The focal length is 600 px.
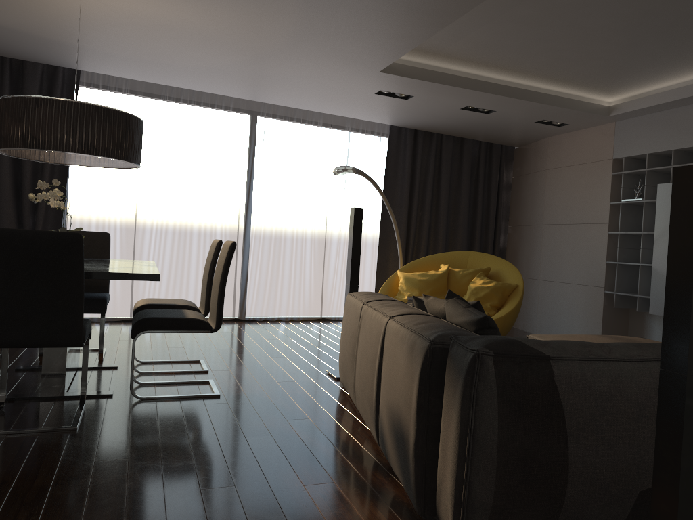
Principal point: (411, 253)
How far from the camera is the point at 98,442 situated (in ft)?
9.06

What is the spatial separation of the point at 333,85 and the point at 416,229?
2.65 metres

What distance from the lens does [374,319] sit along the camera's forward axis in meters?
3.10

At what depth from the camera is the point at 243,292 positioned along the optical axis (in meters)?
7.02

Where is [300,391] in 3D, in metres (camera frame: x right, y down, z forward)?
(-0.74, 0.91, 3.93)

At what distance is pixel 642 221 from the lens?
6.02 m

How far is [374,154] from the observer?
782cm

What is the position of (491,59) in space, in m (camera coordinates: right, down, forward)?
(0.70, -1.71, 5.21)

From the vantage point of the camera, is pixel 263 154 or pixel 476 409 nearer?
pixel 476 409

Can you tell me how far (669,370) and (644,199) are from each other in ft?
15.4

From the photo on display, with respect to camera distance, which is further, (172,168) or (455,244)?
(455,244)

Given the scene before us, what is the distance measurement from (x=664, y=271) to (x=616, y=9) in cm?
271

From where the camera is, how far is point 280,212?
23.7 ft

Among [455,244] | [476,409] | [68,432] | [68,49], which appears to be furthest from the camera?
[455,244]

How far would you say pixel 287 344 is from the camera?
5701 mm

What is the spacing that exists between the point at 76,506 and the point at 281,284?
524 cm

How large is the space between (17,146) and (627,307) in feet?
18.3

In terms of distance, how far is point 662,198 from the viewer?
19.0 ft

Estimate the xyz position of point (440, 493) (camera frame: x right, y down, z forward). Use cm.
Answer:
(10, 82, 203)

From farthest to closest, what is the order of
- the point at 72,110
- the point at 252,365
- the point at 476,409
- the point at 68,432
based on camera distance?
1. the point at 252,365
2. the point at 72,110
3. the point at 68,432
4. the point at 476,409

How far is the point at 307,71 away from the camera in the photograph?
529 cm

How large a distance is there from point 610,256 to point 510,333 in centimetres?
169

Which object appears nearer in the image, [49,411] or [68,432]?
[68,432]
